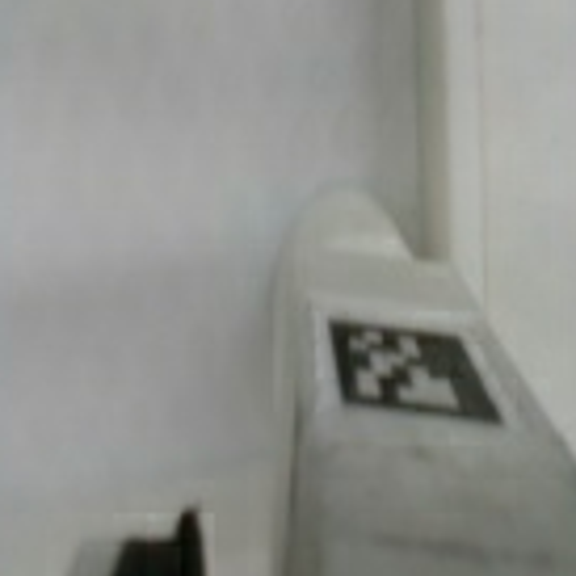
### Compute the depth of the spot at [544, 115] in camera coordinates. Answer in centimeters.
It's 12 centimeters away.

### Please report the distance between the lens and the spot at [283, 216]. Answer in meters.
0.15 meters or so.

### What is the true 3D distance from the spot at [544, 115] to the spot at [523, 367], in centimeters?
Around 3 centimeters, point to point.

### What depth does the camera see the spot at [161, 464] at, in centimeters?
The depth is 16 centimeters.

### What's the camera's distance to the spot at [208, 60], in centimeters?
15 centimeters or so.

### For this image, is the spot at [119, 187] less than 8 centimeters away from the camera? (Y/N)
N

